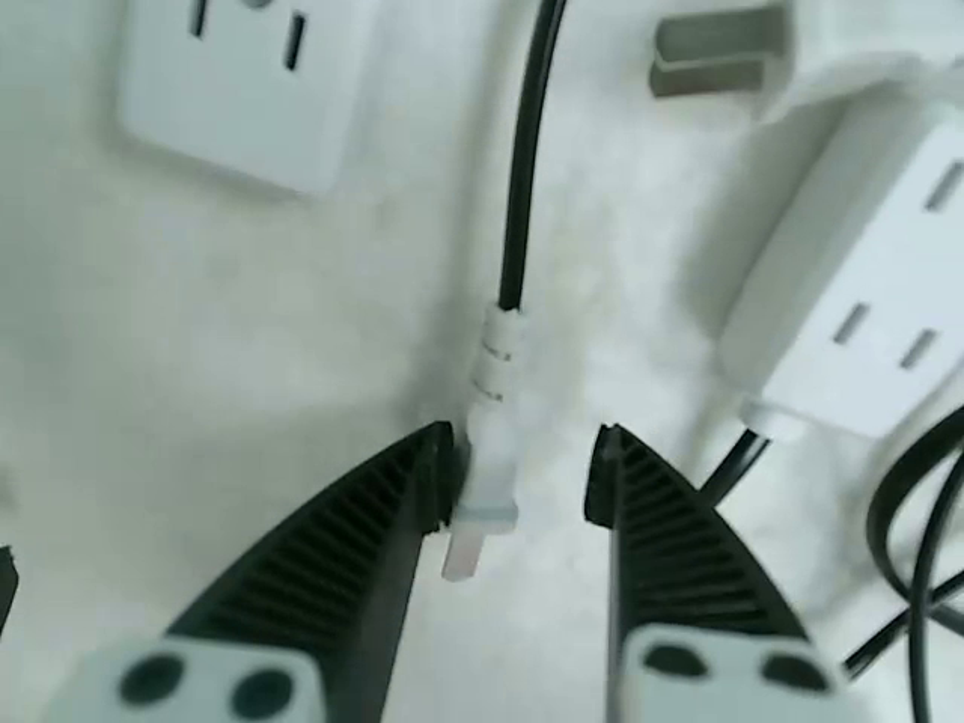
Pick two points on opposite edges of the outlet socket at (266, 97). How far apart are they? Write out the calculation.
Physical span ~ 3.5 cm
Opposite edges: (118, 97), (356, 97)
Span in pixels = 356 - 118 = 238 px
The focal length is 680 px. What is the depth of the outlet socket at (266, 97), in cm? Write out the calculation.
Distance = focal length * physical span / span in pixels = 680 * 3.5 / 238 = 10.0 cm
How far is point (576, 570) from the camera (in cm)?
15.1
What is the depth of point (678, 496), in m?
0.105
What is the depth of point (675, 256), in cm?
11.8
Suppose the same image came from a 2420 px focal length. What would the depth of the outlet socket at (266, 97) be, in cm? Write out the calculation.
Distance = focal length * physical span / span in pixels = 2420 * 3.5 / 238 = 35.6 cm
